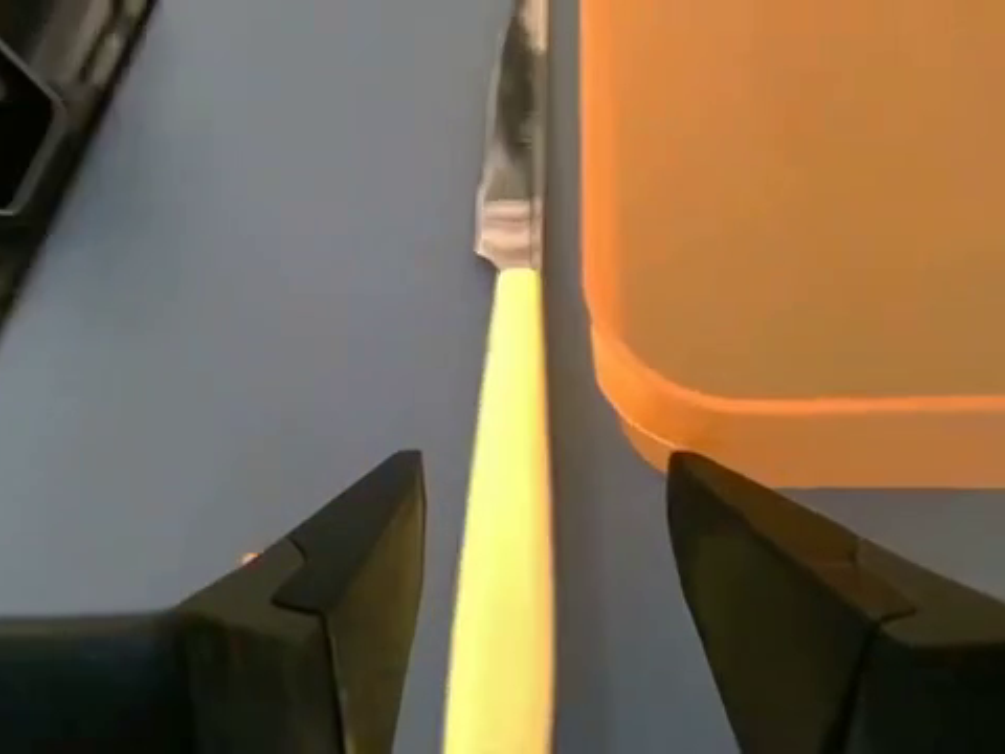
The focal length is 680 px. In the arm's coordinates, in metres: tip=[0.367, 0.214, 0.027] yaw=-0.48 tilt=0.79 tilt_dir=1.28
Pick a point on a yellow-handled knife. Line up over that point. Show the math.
Yellow-handled knife: at (509, 482)
Spot straight below the gripper: (562, 529)
Gap right in the picture ≈ -0.010 m
Gap up in the picture ≈ 0.008 m
Picture right, in the arm's axes = (cos(yaw), sin(yaw)) = (cos(-0.48), sin(-0.48)) = (0.887, -0.462)
Picture up, in the arm's axes = (-sin(yaw), cos(yaw)) = (0.462, 0.887)
Move = gap right × picture right + gap up × picture up = -0.010 × (0.887, -0.462) + 0.008 × (0.462, 0.887) = (-0.005, 0.012) m
Target = tip + move = (0.367, 0.214) + (-0.005, 0.012) = (0.362, 0.226) m
Distance to move = √((-0.005)² + 0.012²) = 0.013 m
Already lined up (within 0.02 m)? 0.013 < 0.02, so yes
